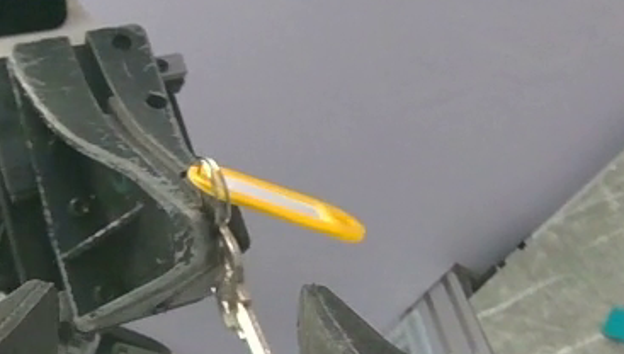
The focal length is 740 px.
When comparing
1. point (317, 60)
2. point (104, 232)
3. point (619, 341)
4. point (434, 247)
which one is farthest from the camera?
point (434, 247)

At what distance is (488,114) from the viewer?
768mm

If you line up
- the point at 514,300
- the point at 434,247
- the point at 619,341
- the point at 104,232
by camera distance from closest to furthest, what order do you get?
1. the point at 104,232
2. the point at 619,341
3. the point at 514,300
4. the point at 434,247

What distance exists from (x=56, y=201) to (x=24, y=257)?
2.6 cm

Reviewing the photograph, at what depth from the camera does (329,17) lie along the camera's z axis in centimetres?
69.6

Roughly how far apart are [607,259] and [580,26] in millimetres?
217

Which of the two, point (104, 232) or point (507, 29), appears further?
point (507, 29)

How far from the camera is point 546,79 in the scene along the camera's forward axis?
0.757 m

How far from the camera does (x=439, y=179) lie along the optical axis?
80.2 cm

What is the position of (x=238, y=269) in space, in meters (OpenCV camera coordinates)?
(-0.018, 0.022, 0.177)

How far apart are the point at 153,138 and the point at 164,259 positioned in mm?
38

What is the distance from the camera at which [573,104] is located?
0.773 meters

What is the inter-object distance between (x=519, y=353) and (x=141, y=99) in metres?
0.590

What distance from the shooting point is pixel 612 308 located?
2.230 feet

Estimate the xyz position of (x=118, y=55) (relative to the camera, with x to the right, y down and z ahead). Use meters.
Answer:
(-0.068, -0.043, 0.254)

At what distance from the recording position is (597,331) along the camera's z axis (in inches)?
26.82

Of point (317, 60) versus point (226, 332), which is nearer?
point (317, 60)

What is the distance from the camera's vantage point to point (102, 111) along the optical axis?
24.3 centimetres

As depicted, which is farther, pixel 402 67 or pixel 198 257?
pixel 402 67

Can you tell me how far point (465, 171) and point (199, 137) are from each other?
0.279 m

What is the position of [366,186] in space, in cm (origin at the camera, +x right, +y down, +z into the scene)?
(5.4, 1.0, 79.4)

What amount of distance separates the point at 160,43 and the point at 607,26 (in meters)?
0.418

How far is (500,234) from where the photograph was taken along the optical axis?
2.774 feet
